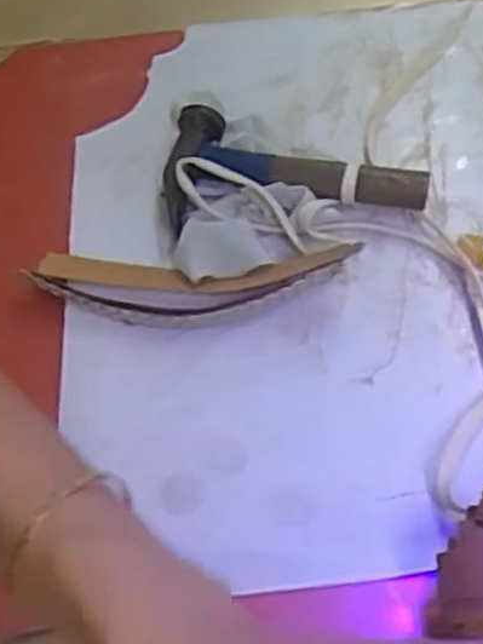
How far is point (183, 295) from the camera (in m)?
0.46
